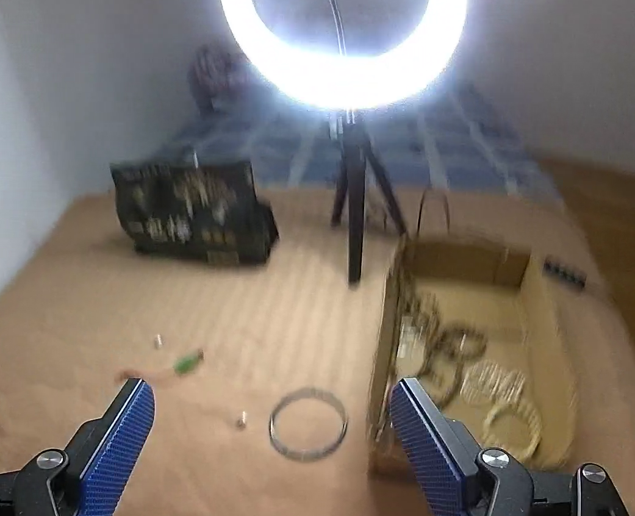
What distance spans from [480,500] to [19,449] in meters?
0.452

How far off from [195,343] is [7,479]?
1.176 feet

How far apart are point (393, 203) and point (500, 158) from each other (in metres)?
0.459

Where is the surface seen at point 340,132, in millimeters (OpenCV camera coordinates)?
(30, -151, 436)

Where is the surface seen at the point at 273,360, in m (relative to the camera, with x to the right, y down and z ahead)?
(-0.045, 0.106, 0.379)

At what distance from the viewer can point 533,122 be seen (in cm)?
146.8

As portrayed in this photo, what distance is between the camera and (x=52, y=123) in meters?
0.600

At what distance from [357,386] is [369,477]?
9.4 centimetres

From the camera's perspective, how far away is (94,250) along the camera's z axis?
1.847 ft

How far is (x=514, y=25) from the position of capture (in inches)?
47.76

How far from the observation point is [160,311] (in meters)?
0.444

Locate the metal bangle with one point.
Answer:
(309,427)

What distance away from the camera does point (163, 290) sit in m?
0.476

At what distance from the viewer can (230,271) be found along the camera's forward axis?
499 mm

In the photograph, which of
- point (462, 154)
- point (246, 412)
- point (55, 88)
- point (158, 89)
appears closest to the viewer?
point (246, 412)

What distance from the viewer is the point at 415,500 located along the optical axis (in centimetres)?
25.3

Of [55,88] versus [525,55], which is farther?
[525,55]

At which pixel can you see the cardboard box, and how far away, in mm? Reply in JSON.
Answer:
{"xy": [549, 317], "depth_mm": 322}

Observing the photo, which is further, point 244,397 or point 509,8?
point 509,8
